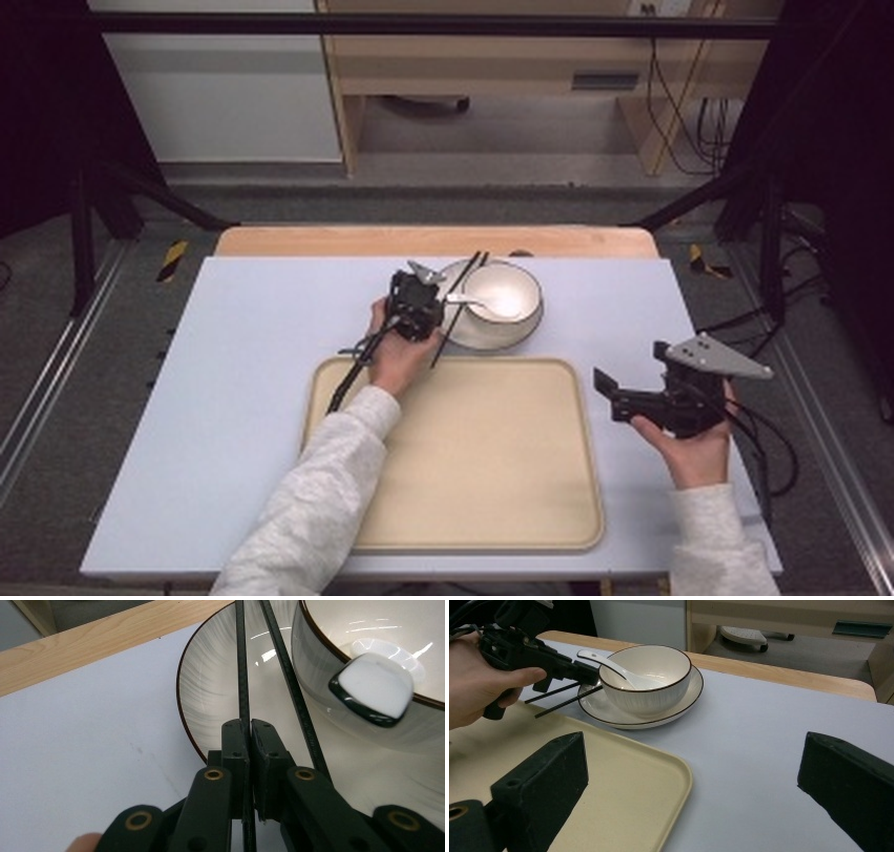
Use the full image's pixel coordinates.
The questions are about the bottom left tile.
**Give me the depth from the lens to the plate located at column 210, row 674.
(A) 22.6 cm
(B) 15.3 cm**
B

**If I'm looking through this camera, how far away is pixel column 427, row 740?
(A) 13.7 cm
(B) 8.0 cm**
B

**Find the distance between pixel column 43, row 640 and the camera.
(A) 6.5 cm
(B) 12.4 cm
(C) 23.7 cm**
C

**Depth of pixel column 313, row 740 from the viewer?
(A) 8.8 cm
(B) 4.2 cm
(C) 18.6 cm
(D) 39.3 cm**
A

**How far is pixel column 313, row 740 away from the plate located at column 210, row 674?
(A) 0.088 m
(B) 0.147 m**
A

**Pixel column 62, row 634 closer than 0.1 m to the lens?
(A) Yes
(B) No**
B

